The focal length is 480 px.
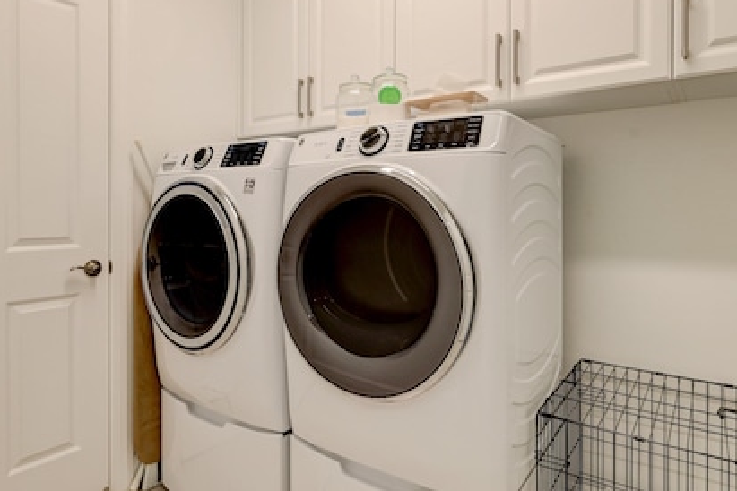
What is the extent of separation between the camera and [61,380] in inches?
68.0

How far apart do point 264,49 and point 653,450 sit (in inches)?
83.5

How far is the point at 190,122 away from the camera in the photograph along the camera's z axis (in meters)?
2.05

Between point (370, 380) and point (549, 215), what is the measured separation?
27.9 inches

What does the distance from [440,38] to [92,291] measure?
155cm

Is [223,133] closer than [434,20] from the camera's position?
No

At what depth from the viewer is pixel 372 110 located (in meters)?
1.57

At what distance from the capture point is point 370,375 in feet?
4.10

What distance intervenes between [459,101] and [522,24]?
0.29m

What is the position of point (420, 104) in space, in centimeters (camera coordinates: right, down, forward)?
(17, -46, 153)

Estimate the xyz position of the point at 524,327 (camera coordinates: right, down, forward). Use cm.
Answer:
(39, 20, 125)

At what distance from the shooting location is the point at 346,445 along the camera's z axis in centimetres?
135

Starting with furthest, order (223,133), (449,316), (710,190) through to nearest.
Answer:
1. (223,133)
2. (710,190)
3. (449,316)

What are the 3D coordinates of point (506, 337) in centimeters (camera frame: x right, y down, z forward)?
(31, 21, 113)

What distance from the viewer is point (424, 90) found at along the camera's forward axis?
1617mm

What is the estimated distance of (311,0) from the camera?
1886 mm

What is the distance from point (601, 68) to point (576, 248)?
654 millimetres

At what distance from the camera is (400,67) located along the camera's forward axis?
1671 millimetres

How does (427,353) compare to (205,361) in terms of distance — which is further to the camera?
(205,361)

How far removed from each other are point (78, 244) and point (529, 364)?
5.16 ft

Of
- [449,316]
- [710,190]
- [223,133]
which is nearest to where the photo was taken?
[449,316]

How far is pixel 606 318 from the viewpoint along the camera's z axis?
1.69 m

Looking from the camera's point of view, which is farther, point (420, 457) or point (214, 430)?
point (214, 430)
